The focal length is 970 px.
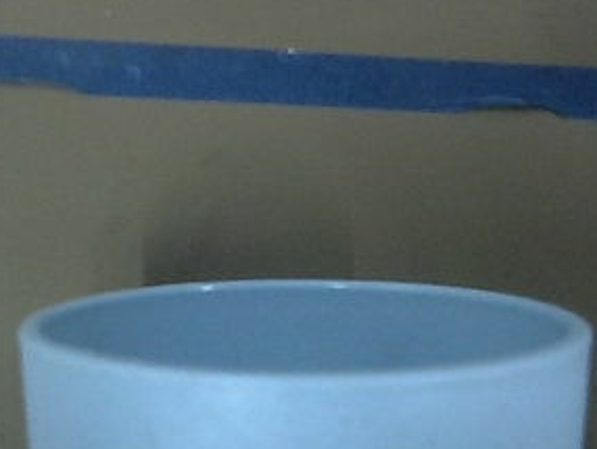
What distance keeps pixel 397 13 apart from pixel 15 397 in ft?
0.330

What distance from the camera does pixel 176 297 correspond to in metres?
0.173

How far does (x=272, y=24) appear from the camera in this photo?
7.17 inches

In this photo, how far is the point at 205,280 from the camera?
17.8 centimetres

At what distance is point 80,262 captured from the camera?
0.174 meters

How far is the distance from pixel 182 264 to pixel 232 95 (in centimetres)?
3.3

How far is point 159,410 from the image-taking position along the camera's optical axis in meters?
0.104

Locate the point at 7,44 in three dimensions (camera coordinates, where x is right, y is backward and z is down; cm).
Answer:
(-5.2, -17.3, -3.2)

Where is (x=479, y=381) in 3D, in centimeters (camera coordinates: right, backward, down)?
(2.0, -10.8, 1.7)

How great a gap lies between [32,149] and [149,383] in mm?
83

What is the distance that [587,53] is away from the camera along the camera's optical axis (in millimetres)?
193

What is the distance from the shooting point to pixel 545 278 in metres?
0.190

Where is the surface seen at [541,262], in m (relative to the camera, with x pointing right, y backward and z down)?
(0.046, -0.190, 0.007)

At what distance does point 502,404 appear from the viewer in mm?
112

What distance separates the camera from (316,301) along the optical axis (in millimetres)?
180

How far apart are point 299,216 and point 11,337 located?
5.7cm

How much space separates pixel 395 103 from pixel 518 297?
0.043m

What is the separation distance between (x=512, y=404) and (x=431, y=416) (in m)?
0.013
